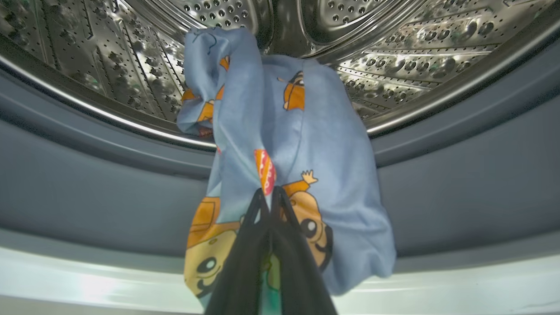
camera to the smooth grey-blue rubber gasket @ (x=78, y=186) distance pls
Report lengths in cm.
11.0 centimetres

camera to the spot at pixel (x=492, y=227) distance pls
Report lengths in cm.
8.1 centimetres

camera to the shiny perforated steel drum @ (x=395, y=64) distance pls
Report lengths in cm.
32.4 centimetres

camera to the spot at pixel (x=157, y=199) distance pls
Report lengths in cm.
12.3 centimetres

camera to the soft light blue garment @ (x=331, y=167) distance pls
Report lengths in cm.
10.6 centimetres

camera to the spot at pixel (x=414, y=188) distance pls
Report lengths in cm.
10.6 centimetres

